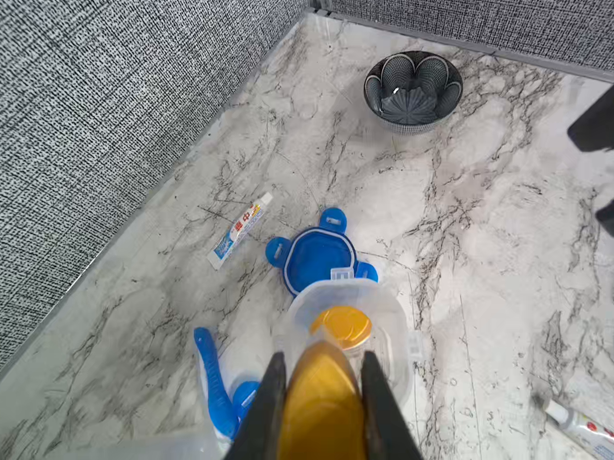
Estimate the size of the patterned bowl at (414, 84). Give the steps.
True size ≈ 10.2 cm
Edges: (389, 57), (439, 123)
Apparent size = √((439 - 389)² + (123 - 57)²) = 83 px
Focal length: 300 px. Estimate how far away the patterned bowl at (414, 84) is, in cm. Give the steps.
Distance = focal length · true size / apparent size = 300 · 10.2 / 83 = 36.9 cm
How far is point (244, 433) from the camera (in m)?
0.06
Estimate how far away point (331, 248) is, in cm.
33.4
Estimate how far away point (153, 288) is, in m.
0.36
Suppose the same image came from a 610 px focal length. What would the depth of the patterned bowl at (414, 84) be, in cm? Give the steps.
Distance = focal length · true size / apparent size = 610 · 10.2 / 83 = 75.0 cm
